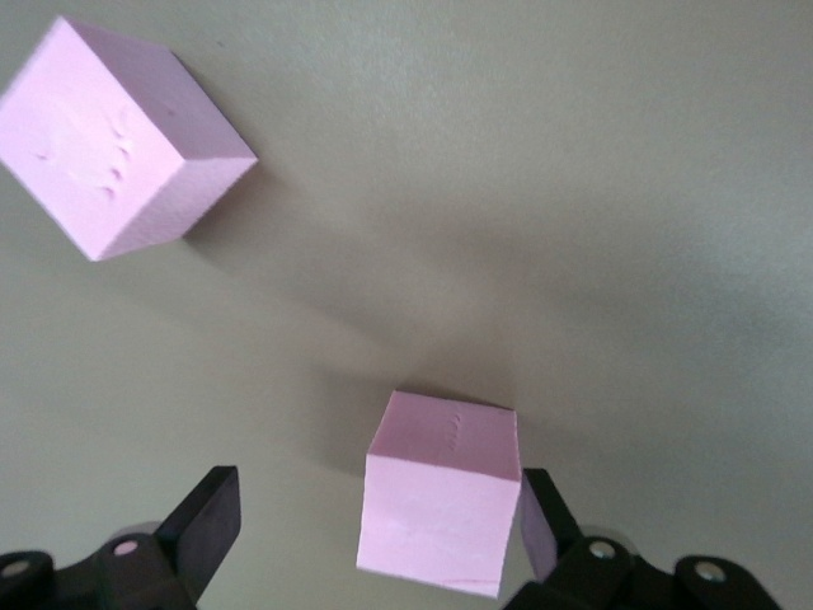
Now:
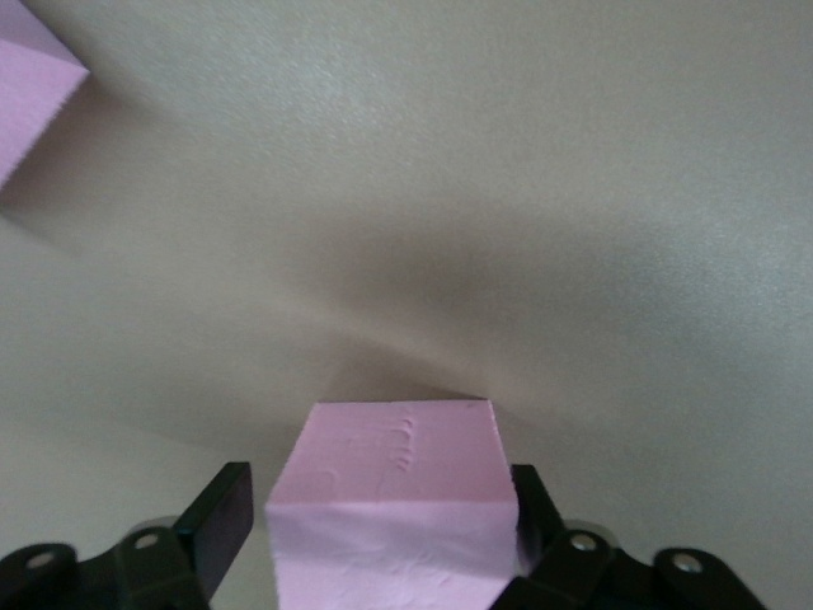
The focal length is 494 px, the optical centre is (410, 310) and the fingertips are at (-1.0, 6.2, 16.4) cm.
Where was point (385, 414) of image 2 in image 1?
[442, 408]
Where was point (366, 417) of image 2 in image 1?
[429, 408]
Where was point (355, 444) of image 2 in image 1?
[421, 425]
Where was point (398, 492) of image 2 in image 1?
[449, 462]
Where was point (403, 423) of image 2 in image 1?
[454, 417]
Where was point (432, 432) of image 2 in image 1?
[472, 427]
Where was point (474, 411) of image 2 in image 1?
[503, 417]
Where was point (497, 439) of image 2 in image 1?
[515, 439]
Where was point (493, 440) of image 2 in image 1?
[512, 440]
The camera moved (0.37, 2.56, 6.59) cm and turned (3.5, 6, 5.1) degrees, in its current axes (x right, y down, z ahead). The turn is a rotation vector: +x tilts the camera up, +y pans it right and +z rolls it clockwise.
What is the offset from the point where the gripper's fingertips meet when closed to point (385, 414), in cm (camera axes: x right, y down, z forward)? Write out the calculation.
Same point in image 1: (442, 408)
Lens distortion: small
Without the rotation = (442, 408) rotated by (-3.5, -6, -5.1) degrees = (400, 439)
Disparity in y = 439 - 414 = 25 px
Pixels from centre = 439 - 310 = 129 px
Depth = (focal length · move down - pixels from centre · move ahead) / disparity = (494 · 2.56 - 129 · 6.59) / 25 = (1264.64 - 850.11) / 25 = 414.53 / 25 = 16.6 cm
Right of the camera = (x - centre x) · depth / focal length = (385 - 410) · 16.6 / 494 = -0.8 cm
Down from the camera = (y - centre y) · depth / focal length = (414 - 310) · 16.6 / 494 = 3.5 cm
From the fingertips = (right, down, depth) - fingertips = (-0.8, 3.5, 16.6) - (-1.0, 6.2, 16.4) = (0.2, -2.7, 0.2) cm
Is that point where the fingertips would close? no
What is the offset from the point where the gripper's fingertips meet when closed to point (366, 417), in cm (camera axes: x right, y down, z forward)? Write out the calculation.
Same point in image 1: (429, 408)
Lens distortion: small
Without the rotation = (429, 408) rotated by (-3.5, -6, -5.1) degrees = (387, 440)
Disparity in y = 440 - 417 = 23 px
Pixels from centre = 440 - 310 = 130 px
Depth = (focal length · move down - pixels from centre · move ahead) / disparity = (494 · 2.56 - 130 · 6.59) / 23 = (1264.64 - 856.7) / 23 = 407.94 / 23 = 17.7 cm
Right of the camera = (x - centre x) · depth / focal length = (366 - 410) · 17.7 / 494 = -1.6 cm
Down from the camera = (y - centre y) · depth / focal length = (417 - 310) · 17.7 / 494 = 3.8 cm
From the fingertips = (right, down, depth) - fingertips = (-1.6, 3.8, 17.7) - (-1.0, 6.2, 16.4) = (-0.6, -2.4, 1.3) cm
Is that point where the fingertips would close? no
